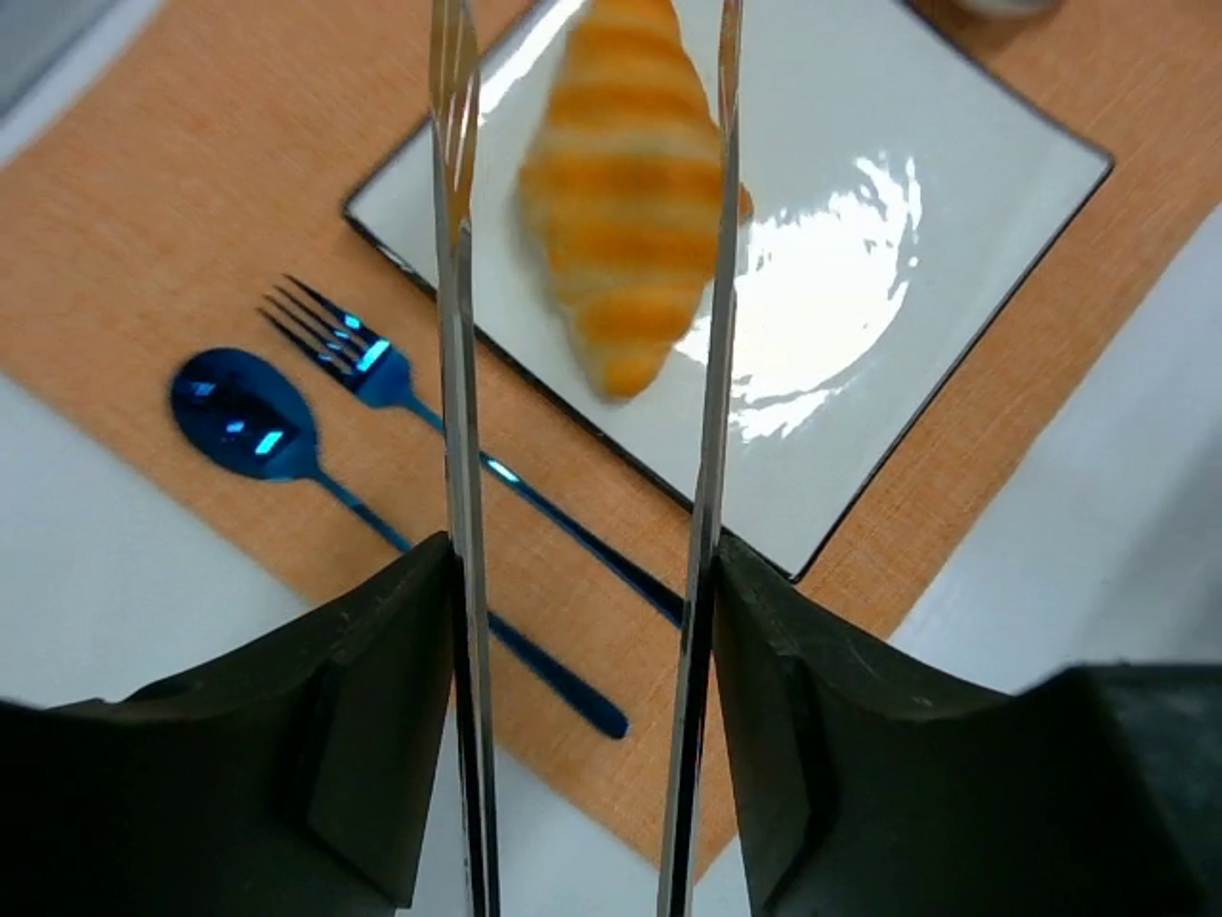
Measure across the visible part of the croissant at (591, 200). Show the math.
Physical size ≈ 6.8 cm
Edges: (520, 200), (720, 200)
Size in the image = 720 - 520 = 200 px
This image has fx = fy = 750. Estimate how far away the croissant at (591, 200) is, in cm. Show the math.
Distance = focal length * physical size / size in the image = 750 * 6.8 / 200 = 25.5 cm
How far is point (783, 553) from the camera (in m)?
0.281
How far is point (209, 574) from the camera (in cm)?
27.9
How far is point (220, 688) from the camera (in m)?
0.076
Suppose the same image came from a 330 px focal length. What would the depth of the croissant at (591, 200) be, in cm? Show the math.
Distance = focal length * physical size / size in the image = 330 * 6.8 / 200 = 11.2 cm
